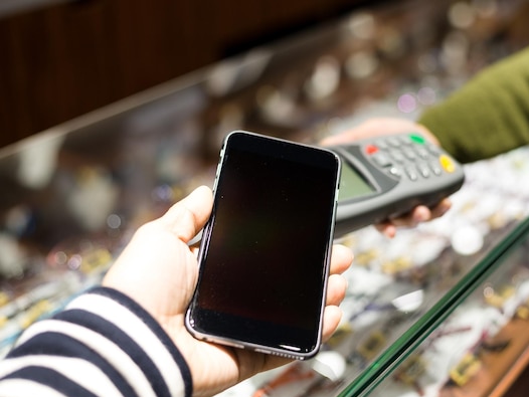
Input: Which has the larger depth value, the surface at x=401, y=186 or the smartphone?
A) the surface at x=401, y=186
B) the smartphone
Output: A
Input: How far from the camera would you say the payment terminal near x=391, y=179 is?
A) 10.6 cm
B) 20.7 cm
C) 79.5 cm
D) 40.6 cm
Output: C
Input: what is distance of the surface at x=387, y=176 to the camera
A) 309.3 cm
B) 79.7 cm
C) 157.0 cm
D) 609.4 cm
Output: B
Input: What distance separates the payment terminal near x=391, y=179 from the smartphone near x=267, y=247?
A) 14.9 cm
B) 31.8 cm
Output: A
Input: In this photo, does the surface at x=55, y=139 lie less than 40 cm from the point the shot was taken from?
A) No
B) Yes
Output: A
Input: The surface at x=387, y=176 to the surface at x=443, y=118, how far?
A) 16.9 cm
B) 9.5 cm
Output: A
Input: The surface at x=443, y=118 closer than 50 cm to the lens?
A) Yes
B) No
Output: B
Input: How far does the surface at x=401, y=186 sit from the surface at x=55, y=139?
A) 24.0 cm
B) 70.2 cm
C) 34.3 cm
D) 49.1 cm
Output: C
